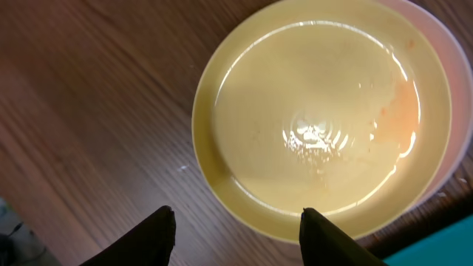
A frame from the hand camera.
The yellow plate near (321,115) is located 142 millimetres from the end effector's fingertips.
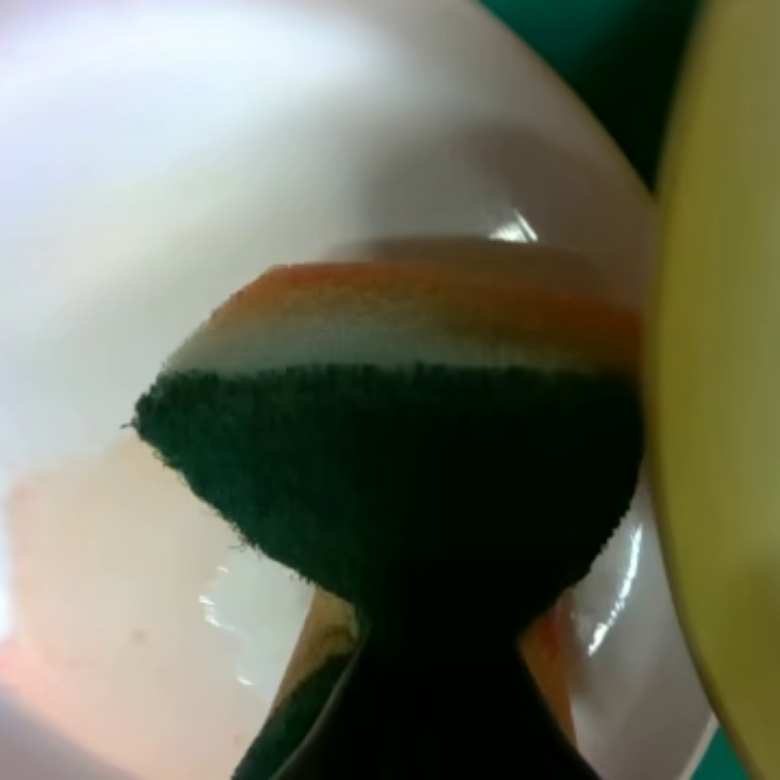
The white plate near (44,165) is located 102 millimetres from the end effector's fingertips.
